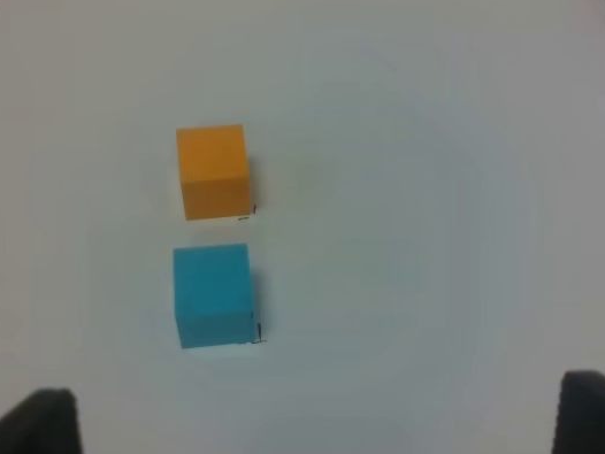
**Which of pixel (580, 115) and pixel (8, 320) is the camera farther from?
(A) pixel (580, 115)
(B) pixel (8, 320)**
A

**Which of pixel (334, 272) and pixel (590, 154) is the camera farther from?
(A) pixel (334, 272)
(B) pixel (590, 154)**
B

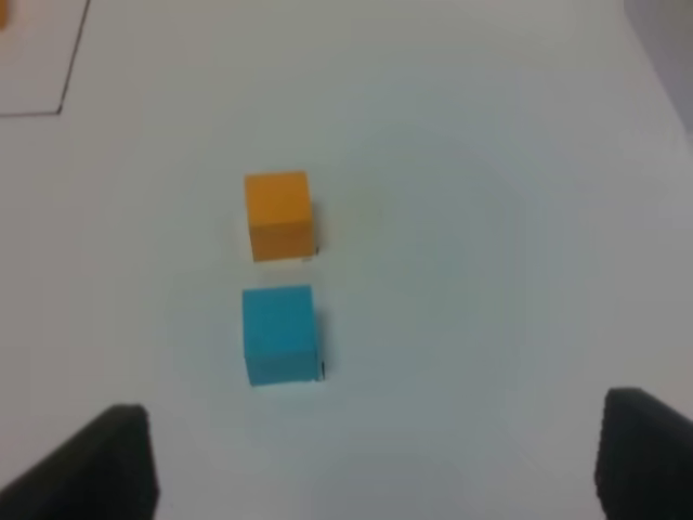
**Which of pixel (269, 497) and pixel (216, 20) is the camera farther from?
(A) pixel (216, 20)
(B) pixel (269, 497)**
A

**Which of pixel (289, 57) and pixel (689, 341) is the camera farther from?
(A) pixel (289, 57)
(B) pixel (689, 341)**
A

